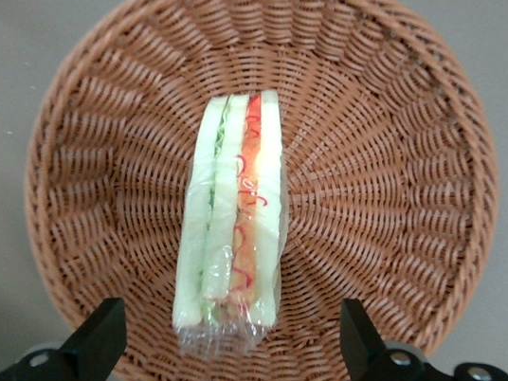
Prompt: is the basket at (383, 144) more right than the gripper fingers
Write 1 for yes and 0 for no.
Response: 1

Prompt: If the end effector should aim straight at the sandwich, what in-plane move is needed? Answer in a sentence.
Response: Jog 0.1 inches to the left and 1.4 inches up.

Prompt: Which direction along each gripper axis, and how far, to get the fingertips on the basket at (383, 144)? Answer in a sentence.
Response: Measured from the fingertips in the gripper's own frame, the basket at (383, 144) lies 3.9 inches to the right, 2.6 inches up and 4.6 inches forward.

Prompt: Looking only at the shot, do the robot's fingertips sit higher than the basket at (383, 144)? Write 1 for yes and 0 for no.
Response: 0.

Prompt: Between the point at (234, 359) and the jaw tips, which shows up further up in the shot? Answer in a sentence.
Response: In the shot, the jaw tips appear further up.

